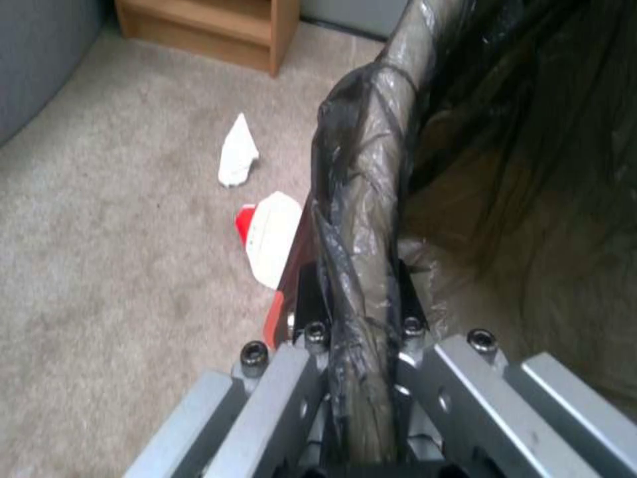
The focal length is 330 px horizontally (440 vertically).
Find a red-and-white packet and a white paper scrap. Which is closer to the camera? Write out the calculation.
Red-and-white packet: at (269, 233), depth ≈ 49.6 cm
White paper scrap: at (238, 152), depth ≈ 61.8 cm
Comparison: 49.6 < 61.8
Closer: red-and-white packet
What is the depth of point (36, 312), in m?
0.420
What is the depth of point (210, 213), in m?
0.568
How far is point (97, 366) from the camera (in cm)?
39.7
